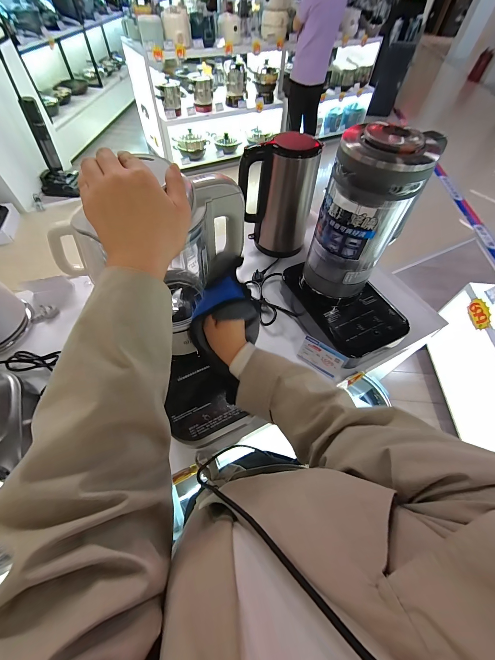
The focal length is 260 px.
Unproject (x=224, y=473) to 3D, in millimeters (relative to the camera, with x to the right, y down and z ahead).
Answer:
(-41, 260, 464)

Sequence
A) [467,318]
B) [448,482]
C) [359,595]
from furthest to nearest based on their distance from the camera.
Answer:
[467,318], [448,482], [359,595]

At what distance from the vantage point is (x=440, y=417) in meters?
1.450

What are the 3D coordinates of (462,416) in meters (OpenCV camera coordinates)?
(1.118, 0.450, 1.327)

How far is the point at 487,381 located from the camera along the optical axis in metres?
1.199

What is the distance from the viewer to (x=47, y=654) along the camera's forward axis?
0.144 m

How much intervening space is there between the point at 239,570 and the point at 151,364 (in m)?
0.184

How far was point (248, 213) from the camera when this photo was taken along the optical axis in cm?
70.4

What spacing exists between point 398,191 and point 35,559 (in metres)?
0.583

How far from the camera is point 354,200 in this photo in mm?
440

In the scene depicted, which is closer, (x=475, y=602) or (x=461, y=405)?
(x=475, y=602)

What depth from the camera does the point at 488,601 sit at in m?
0.131

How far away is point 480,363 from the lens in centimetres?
124.4

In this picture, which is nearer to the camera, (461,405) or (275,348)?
(275,348)

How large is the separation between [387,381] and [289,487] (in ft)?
5.680

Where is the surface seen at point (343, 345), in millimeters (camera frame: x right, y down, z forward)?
(207, 33, 552)

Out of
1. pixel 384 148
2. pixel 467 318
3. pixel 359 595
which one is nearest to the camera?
pixel 359 595

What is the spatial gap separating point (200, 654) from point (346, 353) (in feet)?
1.600

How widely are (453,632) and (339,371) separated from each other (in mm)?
450

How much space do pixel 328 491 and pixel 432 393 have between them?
161.6 cm

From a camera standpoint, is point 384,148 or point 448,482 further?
point 384,148

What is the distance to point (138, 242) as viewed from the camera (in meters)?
0.243

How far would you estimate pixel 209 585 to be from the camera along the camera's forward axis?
192 mm
